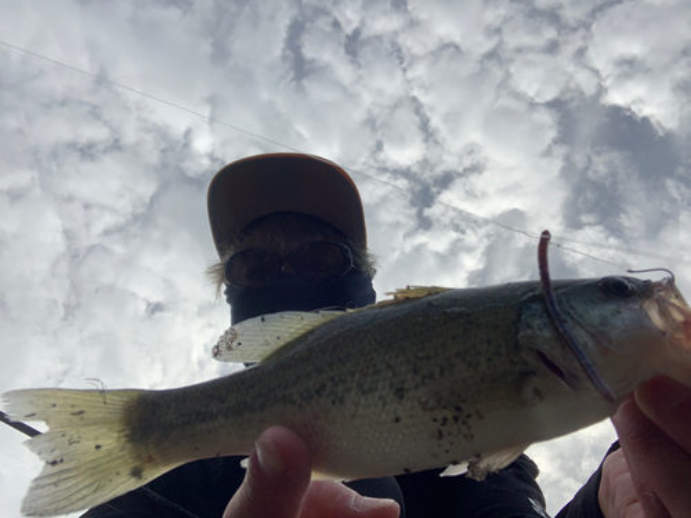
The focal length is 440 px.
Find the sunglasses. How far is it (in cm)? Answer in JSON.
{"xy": [290, 263], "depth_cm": 49.8}
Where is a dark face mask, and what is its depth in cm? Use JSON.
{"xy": [300, 296], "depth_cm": 48.1}
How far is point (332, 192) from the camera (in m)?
0.56
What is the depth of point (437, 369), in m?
0.21
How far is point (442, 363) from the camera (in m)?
0.21
